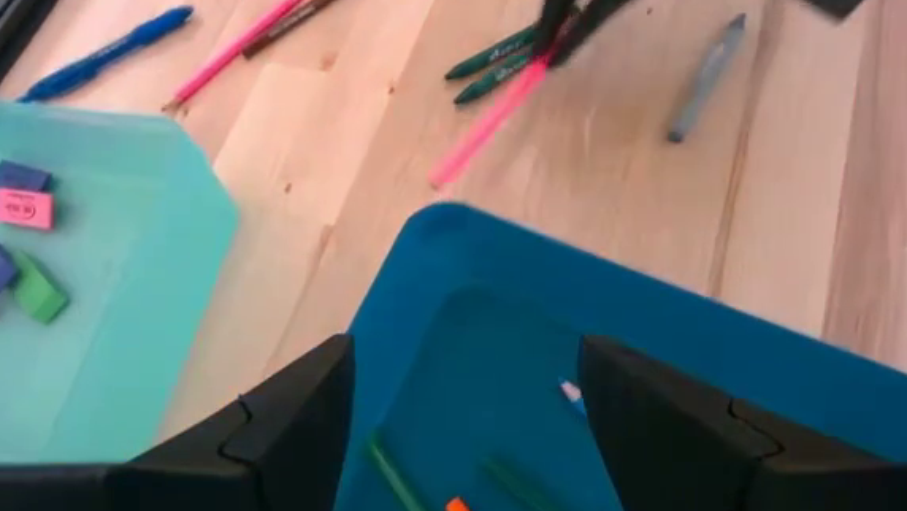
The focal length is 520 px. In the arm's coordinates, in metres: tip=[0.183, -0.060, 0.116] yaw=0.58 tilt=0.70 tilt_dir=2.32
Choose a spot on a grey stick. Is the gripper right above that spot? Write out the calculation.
Grey stick: at (704, 76)
Going straight down, the gripper lands at: (488, 408)
Gap right in the image ≈ 0.123 m
Gap up in the image ≈ 0.167 m
Image right, in the arm's axes = (cos(yaw), sin(yaw)) = (cos(0.58), sin(0.58)) = (0.836, 0.548)
Image up, in the arm's axes = (-sin(yaw), cos(yaw)) = (-0.548, 0.836)
Move = gap right × image right + gap up × image up = 0.123 × (0.836, 0.548) + 0.167 × (-0.548, 0.836) = (0.011, 0.207) m
Goal = tip + move = (0.183, -0.060) + (0.011, 0.207) = (0.194, 0.147) m
Length of the move = √(0.011² + 0.207²) = 0.207 m
Lined up (within 0.02 m)? 0.207 ≥ 0.02, so no
